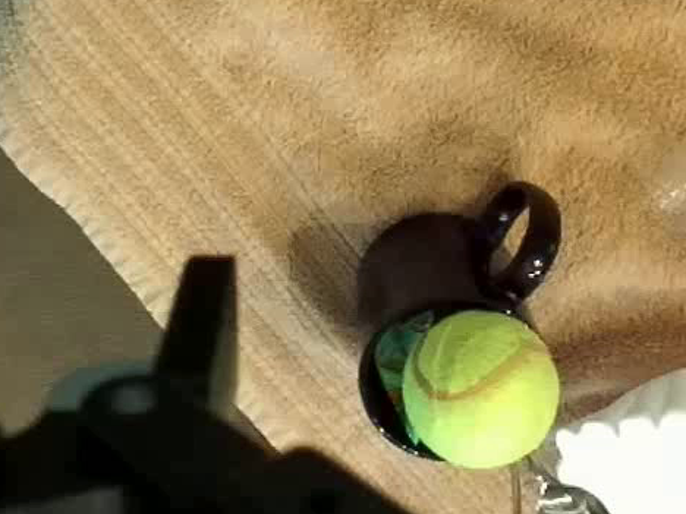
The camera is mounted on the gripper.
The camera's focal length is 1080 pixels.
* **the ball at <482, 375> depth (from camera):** 16 inches
